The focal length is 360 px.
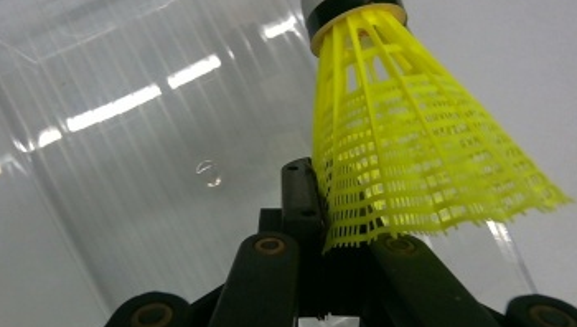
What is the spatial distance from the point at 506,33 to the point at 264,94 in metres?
0.14

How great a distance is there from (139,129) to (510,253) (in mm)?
206

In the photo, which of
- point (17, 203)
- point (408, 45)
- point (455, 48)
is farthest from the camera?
point (455, 48)

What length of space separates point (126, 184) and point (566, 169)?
23.6cm

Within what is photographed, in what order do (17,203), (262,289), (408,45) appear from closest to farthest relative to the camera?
(262,289)
(408,45)
(17,203)

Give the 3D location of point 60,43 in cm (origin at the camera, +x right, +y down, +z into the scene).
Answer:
(-10.8, -5.7, 16.8)

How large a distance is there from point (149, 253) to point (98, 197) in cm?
3.6

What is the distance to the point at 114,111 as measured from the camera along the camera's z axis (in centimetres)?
17.1

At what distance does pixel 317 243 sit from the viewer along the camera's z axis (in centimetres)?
8.0

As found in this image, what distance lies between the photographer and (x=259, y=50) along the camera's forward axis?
18.1 cm

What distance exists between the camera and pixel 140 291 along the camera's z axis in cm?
17.0

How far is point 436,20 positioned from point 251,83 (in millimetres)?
105

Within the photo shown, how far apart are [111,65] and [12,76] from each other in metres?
0.04

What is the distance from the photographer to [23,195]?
16.4 cm

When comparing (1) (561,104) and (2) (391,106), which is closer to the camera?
(2) (391,106)

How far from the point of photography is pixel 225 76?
17.8 cm

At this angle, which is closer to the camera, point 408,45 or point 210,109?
point 408,45

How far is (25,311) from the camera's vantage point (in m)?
0.16

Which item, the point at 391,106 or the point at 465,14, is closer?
the point at 391,106

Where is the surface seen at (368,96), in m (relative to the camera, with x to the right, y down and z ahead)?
(0.017, -0.015, 0.080)

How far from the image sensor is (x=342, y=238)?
7.8 cm

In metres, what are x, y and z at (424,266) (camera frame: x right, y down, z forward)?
(0.026, 0.020, 0.068)

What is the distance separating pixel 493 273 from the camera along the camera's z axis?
0.638 feet
